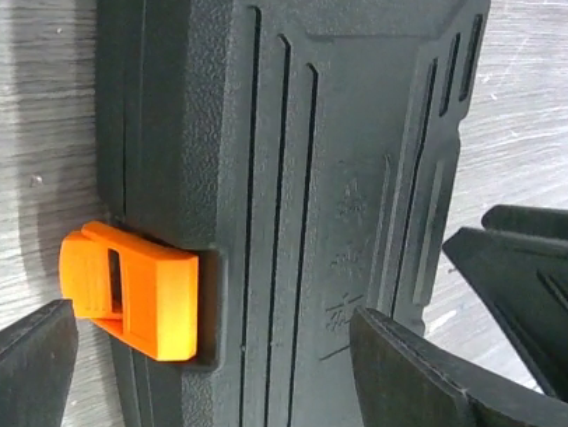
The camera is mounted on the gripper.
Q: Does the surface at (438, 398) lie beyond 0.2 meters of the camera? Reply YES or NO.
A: NO
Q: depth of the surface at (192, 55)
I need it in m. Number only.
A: 0.142
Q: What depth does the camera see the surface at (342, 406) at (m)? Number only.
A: 0.239
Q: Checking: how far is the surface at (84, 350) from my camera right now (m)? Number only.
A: 0.217
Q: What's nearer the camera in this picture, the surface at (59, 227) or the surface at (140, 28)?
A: surface at (140, 28)
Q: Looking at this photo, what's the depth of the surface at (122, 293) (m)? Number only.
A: 0.186
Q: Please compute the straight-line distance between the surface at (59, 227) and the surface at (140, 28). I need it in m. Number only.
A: 0.082
